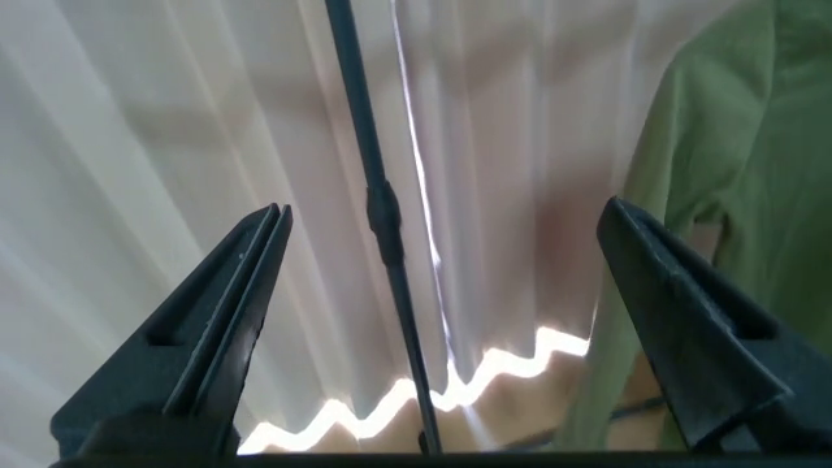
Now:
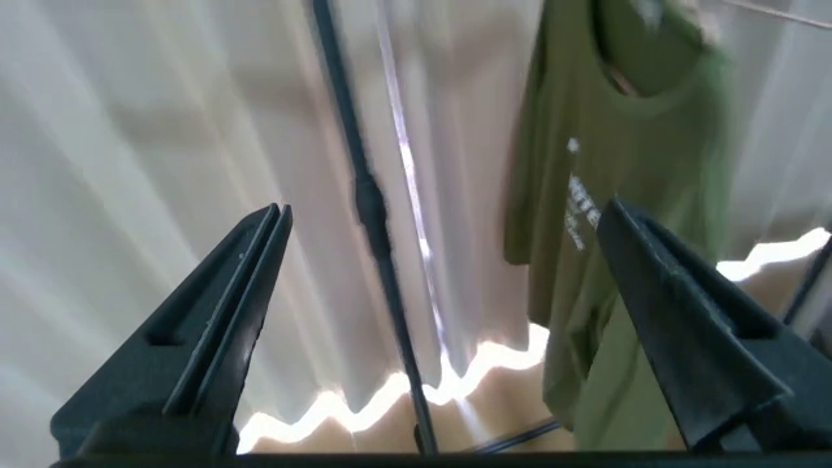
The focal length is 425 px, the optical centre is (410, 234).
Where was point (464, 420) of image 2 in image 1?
[470, 427]
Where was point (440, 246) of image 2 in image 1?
[449, 253]
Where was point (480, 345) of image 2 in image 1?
[486, 351]
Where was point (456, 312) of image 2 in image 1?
[464, 319]
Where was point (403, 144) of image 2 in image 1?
[416, 153]
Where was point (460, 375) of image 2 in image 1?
[466, 381]
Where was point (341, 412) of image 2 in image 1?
[347, 419]
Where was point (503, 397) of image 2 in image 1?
[508, 404]
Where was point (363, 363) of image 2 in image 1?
[369, 368]
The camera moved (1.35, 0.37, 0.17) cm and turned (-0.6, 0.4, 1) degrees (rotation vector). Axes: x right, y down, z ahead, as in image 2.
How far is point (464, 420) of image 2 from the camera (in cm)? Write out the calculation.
Same point in image 1: (470, 427)
Lens distortion: small
Without the rotation = (470, 427) rotated by (0.6, -0.4, -1) degrees = (470, 420)
Parallax in x = 470 − 464 = 6 px, too small to triangulate
Estimated depth ≈ 107.3 cm
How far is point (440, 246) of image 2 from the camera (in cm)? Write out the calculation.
Same point in image 1: (449, 253)
Lens distortion: small
Without the rotation = (449, 253) rotated by (0.6, -0.4, -1) degrees = (446, 248)
Parallax in x = 446 − 440 = 6 px, too small to triangulate
Estimated depth ≈ 86.1 cm
